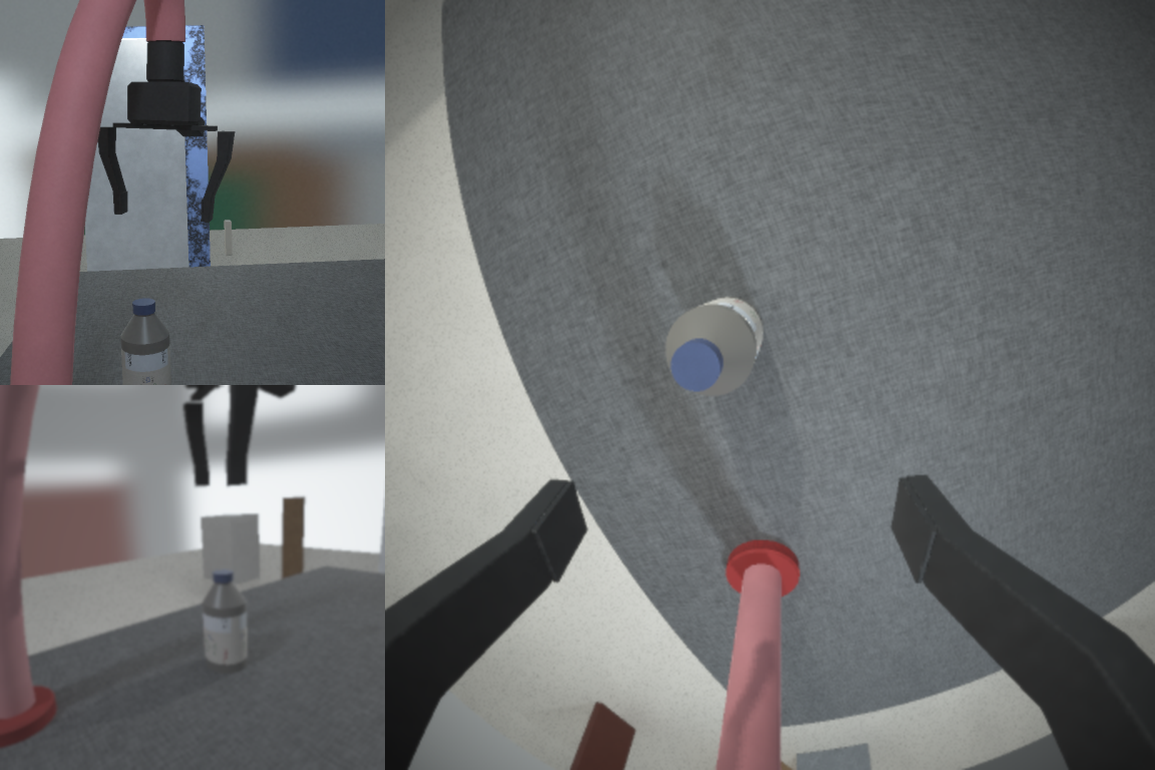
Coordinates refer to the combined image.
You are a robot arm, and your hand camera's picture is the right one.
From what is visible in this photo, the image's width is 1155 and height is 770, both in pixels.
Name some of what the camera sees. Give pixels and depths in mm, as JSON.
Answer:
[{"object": "bottle", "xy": [726, 335], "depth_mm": 245}]

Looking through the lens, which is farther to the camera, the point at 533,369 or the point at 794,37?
the point at 533,369

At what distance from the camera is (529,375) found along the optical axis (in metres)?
0.39

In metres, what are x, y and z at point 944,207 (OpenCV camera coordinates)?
(0.168, -0.171, 0.320)

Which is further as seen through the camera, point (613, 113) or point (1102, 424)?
point (1102, 424)

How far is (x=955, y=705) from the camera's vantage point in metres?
1.55

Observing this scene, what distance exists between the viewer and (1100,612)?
48.6cm

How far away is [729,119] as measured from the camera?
305 mm

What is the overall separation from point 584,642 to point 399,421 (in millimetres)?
1364

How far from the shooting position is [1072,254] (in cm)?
32.0

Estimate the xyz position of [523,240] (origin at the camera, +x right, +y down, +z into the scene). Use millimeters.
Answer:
(-268, -158, 343)

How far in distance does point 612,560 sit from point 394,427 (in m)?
1.23

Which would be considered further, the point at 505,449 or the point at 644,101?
the point at 505,449

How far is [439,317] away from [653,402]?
1.27 m

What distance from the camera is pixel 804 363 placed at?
370mm

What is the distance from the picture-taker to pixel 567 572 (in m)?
1.30

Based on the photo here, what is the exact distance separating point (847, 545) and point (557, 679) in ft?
7.99

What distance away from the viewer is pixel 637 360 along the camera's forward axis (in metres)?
0.38
